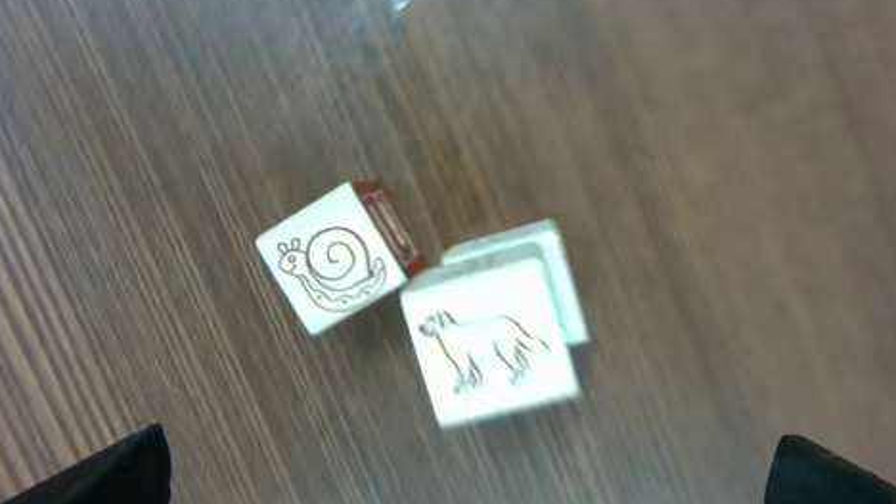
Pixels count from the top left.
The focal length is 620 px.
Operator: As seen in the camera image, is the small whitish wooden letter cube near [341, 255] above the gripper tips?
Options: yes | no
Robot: yes
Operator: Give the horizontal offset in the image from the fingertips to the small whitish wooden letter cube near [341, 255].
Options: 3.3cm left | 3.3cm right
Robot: 3.3cm left
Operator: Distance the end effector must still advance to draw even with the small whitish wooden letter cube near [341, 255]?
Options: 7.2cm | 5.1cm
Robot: 7.2cm
